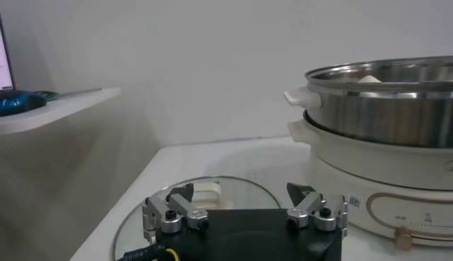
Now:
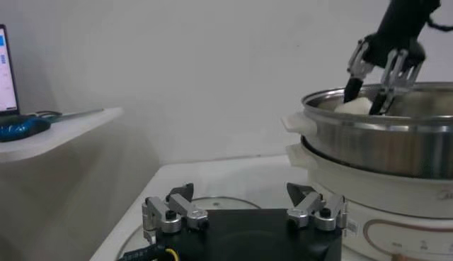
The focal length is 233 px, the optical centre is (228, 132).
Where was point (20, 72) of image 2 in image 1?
[15, 51]
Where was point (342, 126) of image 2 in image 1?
[347, 97]
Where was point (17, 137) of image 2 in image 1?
[11, 112]
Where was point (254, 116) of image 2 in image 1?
[255, 97]
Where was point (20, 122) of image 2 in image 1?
[14, 96]
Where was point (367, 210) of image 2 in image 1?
[370, 183]
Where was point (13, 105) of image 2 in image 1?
[9, 84]
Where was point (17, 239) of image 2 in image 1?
[20, 221]
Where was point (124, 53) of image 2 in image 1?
[121, 31]
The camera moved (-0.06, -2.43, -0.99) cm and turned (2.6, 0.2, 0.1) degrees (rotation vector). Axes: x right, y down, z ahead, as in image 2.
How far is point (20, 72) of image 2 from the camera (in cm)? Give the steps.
In image 1: (15, 51)
Lens distortion: small
With the camera's turn undone = (15, 51) rotated by (-2.6, -0.2, -0.1) degrees = (16, 63)
Parallax in y = 63 - 72 = -9 px, too small to triangulate
Depth by eye: about 70.6 cm
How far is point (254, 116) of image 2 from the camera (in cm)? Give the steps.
In image 1: (255, 97)
Lens distortion: small
With the camera's turn undone = (255, 97) rotated by (-2.6, -0.2, -0.1) degrees = (254, 108)
Parallax in y = 108 - 116 = -8 px, too small to triangulate
Depth by eye: about 72.2 cm
